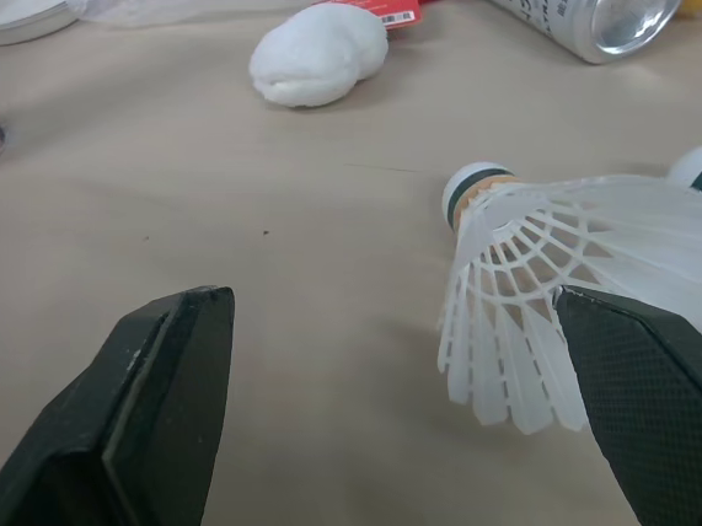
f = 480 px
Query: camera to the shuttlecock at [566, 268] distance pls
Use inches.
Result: roughly 5.7 inches
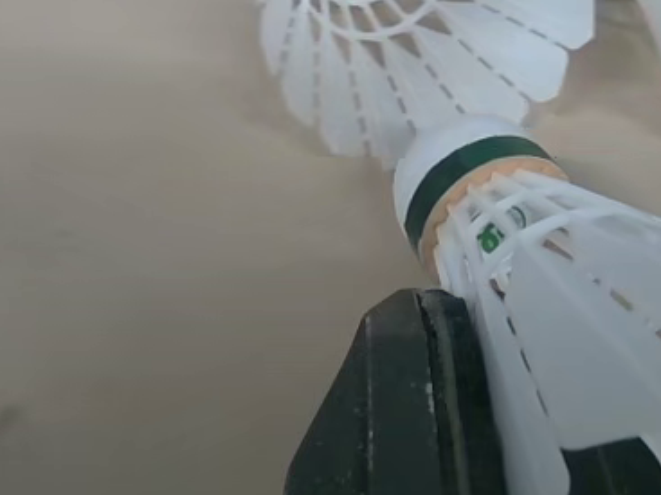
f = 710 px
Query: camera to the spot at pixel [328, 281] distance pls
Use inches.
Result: roughly 4.4 inches
